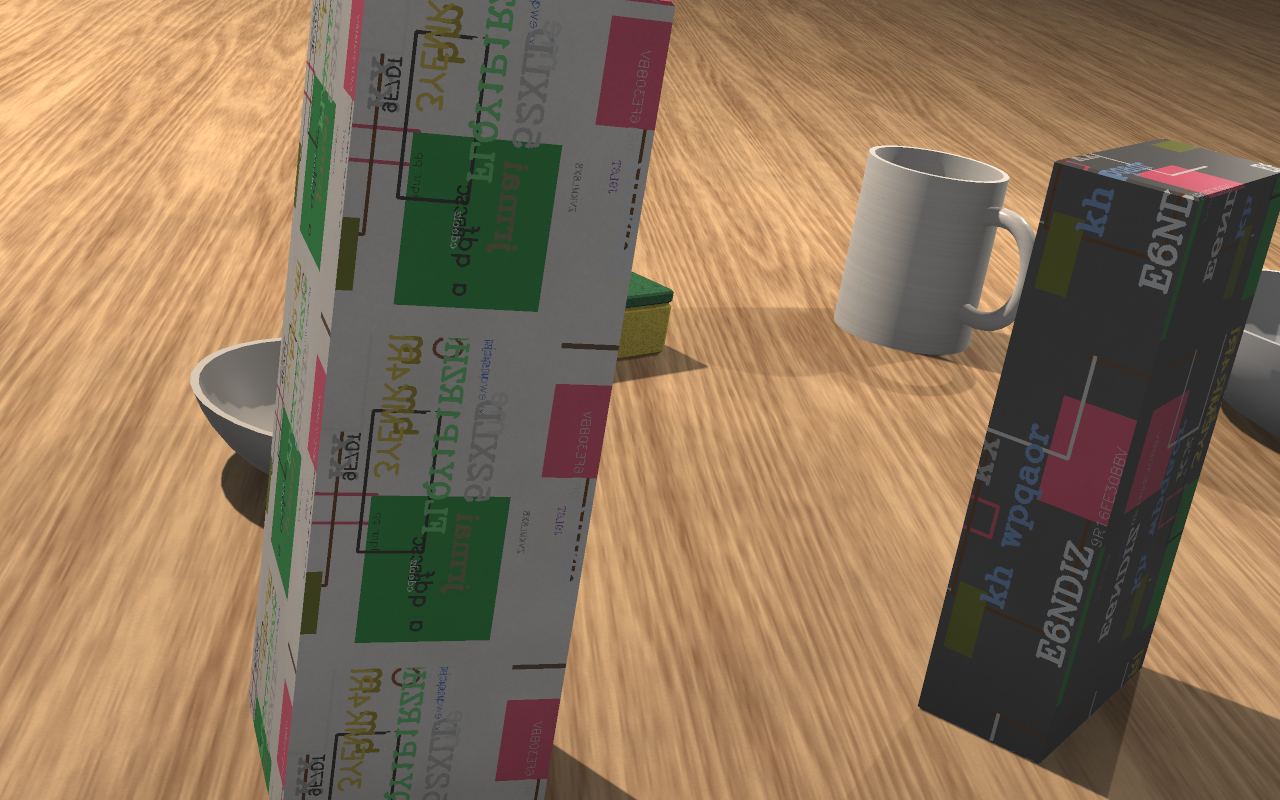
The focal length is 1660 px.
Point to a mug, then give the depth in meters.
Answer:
(926, 251), 0.854 meters

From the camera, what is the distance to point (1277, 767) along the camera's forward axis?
1.706 feet

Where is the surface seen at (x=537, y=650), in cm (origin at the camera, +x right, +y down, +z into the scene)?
(-2.5, 6.1, 40.5)

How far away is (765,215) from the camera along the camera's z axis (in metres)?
1.113

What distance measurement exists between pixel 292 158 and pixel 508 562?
0.709m

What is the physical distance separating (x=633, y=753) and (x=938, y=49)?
5.929 ft

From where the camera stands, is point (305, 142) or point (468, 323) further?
point (305, 142)

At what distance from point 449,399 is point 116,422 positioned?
295mm

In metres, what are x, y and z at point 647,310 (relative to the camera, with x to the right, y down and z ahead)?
(0.004, -0.042, 0.784)

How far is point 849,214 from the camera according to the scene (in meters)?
1.157

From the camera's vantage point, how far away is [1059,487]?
476mm

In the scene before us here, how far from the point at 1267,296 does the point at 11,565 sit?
693 millimetres

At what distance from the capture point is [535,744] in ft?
1.364

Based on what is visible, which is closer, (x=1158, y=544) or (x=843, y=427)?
(x=1158, y=544)

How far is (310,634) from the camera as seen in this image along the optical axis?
0.384 m

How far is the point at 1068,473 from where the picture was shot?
474 millimetres

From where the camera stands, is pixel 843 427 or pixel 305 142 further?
pixel 843 427

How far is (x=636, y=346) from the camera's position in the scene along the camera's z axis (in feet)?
2.583
